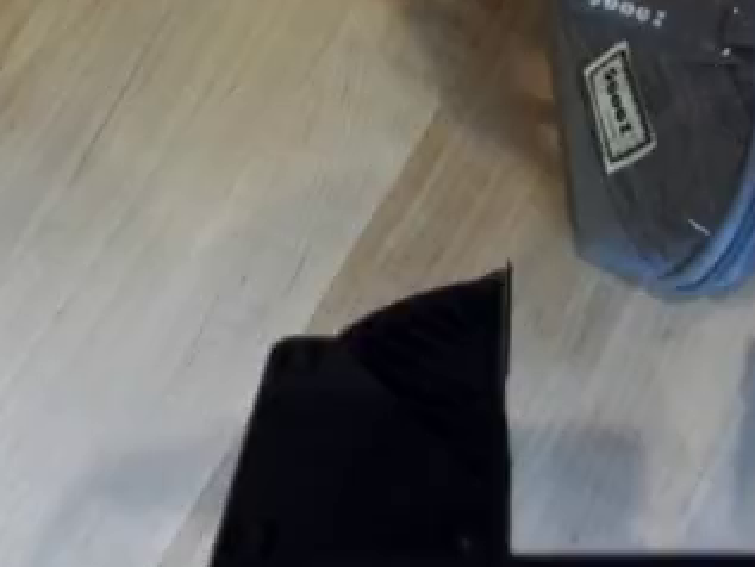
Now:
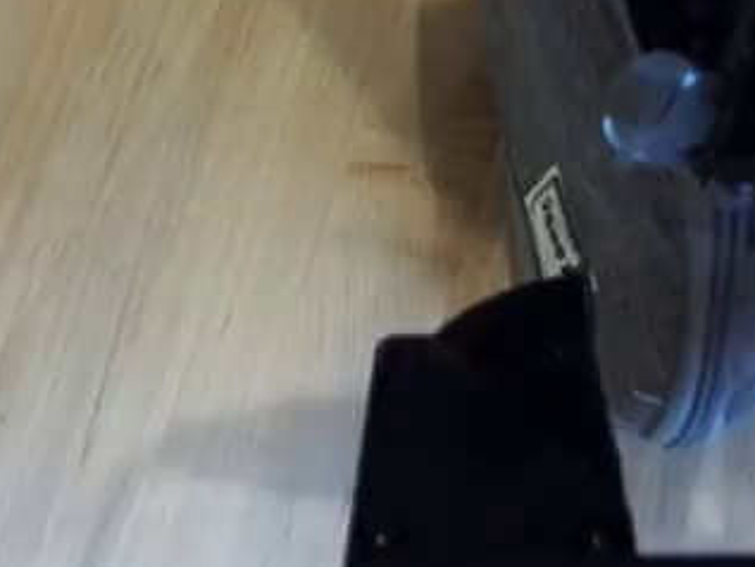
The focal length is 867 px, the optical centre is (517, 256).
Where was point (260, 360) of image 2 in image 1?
[252, 130]
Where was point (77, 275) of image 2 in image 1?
[106, 20]
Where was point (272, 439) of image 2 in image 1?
[247, 198]
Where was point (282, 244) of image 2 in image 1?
[294, 37]
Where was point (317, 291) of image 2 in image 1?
[317, 84]
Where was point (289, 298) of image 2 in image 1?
[290, 84]
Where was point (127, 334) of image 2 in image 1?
[138, 80]
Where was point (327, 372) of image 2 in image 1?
[309, 154]
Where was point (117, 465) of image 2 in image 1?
[104, 188]
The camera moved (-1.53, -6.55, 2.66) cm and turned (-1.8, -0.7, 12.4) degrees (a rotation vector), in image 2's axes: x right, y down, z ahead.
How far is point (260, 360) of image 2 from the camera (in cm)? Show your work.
In image 1: (252, 130)
Lens distortion: small
With the camera's turn undone = (252, 130) rotated by (1.8, 0.7, -12.4) degrees = (239, 162)
Shift in y = 162 - 360 = -198 px
Pixels from centre = 162 - 256 = -94 px
Depth = (focal length · move down - pixels from centre · move ahead) / shift = (867 · (-6.55) - (-94) · 2.66) / (-198) = (-5678.85 - (-250.04)) / (-198) = -5428.81 / (-198) = 27.4 cm
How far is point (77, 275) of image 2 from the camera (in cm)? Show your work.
In image 1: (106, 20)
Lens distortion: small
With the camera's turn undone = (106, 20) rotated by (1.8, 0.7, -12.4) degrees = (72, 85)
Shift in y = 85 - 275 = -190 px
Pixels from centre = 85 - 256 = -171 px
Depth = (focal length · move down - pixels from centre · move ahead) / shift = (867 · (-6.55) - (-171) · 2.66) / (-190) = (-5678.85 - (-454.86)) / (-190) = -5223.99 / (-190) = 27.5 cm
